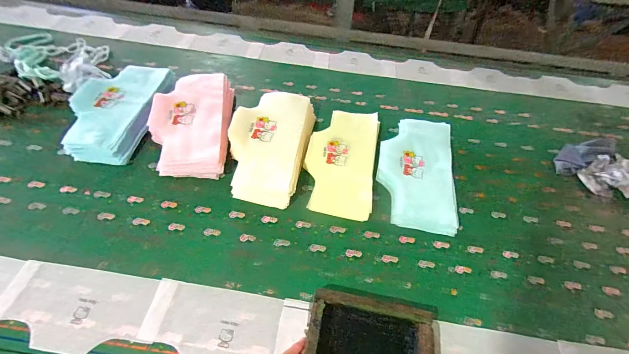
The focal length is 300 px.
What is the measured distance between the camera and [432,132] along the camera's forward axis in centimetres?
83.4

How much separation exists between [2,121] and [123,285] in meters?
0.669

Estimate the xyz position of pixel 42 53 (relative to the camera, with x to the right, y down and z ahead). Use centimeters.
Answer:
(-91.3, -41.3, 101.2)

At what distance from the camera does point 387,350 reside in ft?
1.712

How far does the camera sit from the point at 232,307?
1.802 ft

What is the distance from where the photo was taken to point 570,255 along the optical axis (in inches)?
26.54

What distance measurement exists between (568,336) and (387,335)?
1.134 ft

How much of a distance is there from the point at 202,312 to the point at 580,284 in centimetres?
76.4

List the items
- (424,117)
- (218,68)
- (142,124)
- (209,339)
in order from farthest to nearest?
1. (218,68)
2. (424,117)
3. (142,124)
4. (209,339)

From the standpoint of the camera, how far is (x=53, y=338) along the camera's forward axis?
50.1 centimetres

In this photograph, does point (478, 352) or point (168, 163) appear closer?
point (478, 352)

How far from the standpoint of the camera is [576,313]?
0.593 m

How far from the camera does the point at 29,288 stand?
1.830 feet

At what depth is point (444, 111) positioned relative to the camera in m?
0.971

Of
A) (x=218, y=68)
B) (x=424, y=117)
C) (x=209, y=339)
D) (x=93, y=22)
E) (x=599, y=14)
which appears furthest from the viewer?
(x=599, y=14)

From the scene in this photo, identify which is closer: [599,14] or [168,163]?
[168,163]

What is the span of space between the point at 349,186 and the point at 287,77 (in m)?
0.505

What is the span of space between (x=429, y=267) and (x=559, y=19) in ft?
7.683

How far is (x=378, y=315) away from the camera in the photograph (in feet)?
1.770

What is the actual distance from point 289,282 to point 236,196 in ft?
0.751

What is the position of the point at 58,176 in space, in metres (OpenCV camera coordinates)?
(-0.634, -0.001, 0.746)

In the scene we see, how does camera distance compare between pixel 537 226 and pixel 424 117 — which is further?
pixel 424 117

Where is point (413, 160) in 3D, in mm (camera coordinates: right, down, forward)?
(253, -42, 772)
